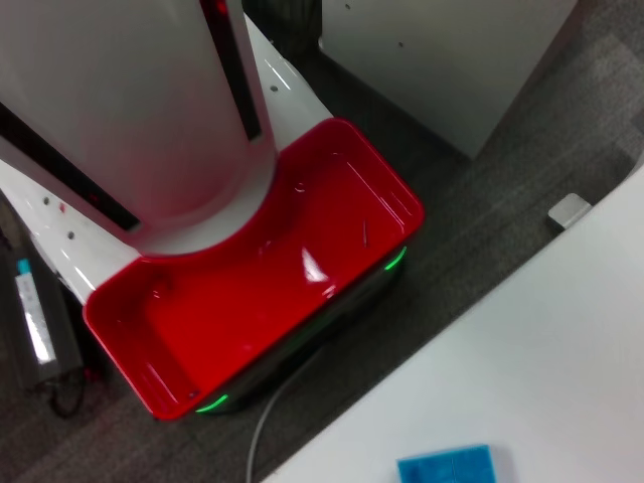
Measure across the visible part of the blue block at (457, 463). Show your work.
Actual span: about 3.2 cm
Opposite edges: (397, 463), (493, 463)
Apparent span = 493 - 397 = 96 px
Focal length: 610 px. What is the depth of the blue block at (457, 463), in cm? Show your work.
Distance from the camera = focal length * actual span / apparent span = 610 * 3.2 / 96 = 20.3 cm
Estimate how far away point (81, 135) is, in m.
0.426
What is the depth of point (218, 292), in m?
0.714
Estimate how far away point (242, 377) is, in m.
0.674
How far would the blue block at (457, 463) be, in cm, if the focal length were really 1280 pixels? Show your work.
Distance from the camera = focal length * actual span / apparent span = 1280 * 3.2 / 96 = 42.7 cm
